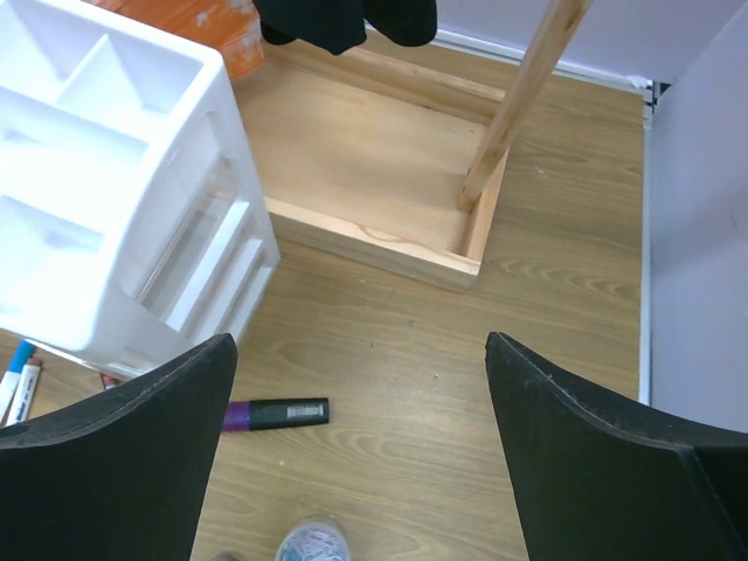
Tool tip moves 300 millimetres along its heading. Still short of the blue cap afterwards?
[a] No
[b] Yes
[a] No
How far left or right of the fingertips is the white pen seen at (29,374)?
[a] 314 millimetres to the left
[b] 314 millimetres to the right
[a] 314 millimetres to the left
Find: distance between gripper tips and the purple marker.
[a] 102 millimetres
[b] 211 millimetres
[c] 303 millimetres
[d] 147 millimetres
[c] 303 millimetres
